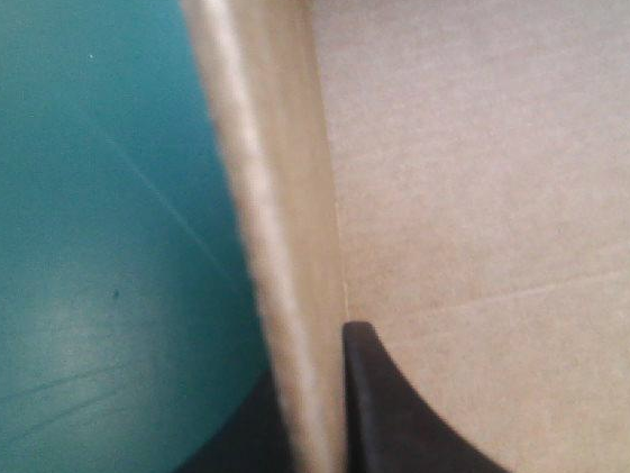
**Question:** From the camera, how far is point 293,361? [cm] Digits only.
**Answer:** 8.7

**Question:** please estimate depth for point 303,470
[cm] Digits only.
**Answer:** 7.1

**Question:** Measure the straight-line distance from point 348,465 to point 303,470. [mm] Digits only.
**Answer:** 25

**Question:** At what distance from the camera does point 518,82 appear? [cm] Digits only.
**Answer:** 16.4

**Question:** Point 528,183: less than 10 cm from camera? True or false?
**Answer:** False.

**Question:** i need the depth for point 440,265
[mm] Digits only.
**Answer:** 169

